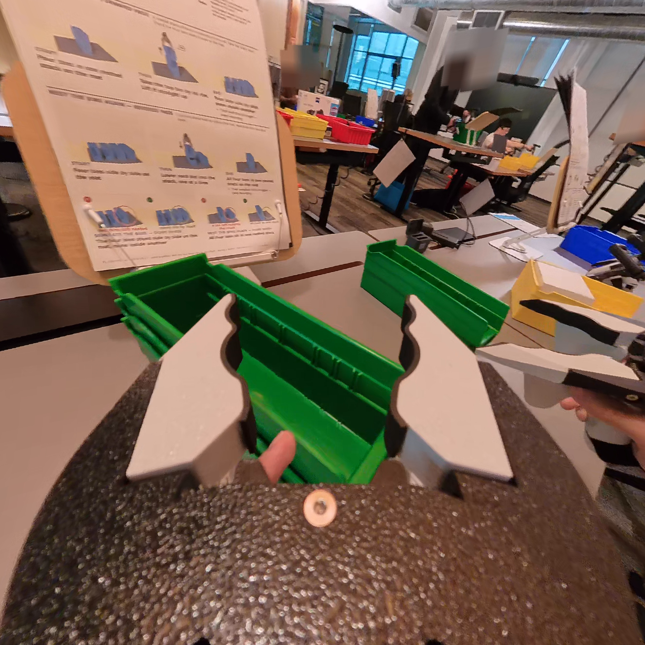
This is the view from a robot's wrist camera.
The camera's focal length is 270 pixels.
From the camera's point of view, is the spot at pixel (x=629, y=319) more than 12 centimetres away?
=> yes
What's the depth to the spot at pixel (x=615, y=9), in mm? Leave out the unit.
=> 3892
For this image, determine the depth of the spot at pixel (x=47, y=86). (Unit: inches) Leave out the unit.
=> 11.1
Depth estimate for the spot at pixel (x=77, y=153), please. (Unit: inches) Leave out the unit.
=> 12.0
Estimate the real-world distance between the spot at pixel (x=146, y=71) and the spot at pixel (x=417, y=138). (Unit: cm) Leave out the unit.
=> 359.9
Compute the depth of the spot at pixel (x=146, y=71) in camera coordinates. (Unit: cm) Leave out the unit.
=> 32.7
